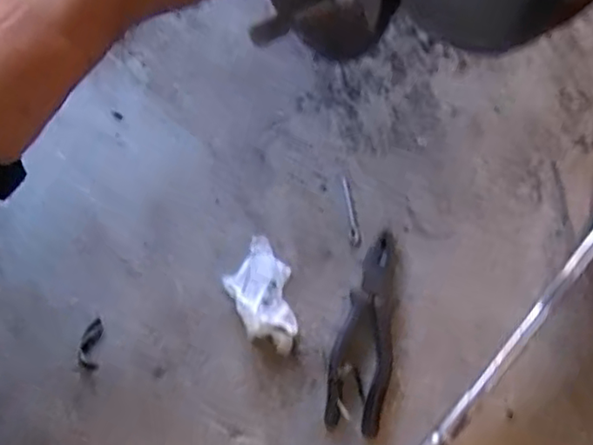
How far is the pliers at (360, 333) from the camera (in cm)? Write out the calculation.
Edges: (374, 240), (337, 426)
Real span across the view ≈ 17.9 cm
Apparent span = √((374 - 337)² + (426 - 240)²) = 190 px
Focal length ≈ 650 px
Distance = focal length × real span / apparent span = 650 × 17.9 / 190 = 61.2 cm
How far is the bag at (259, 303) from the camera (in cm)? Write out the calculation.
Edges: (245, 257), (291, 352)
Real span across the view ≈ 10.0 cm
Apparent span = √((291 - 245)² + (352 - 257)²) = 106 px
Distance = focal length × real span / apparent span = 650 × 10.0 / 106 = 61.3 cm
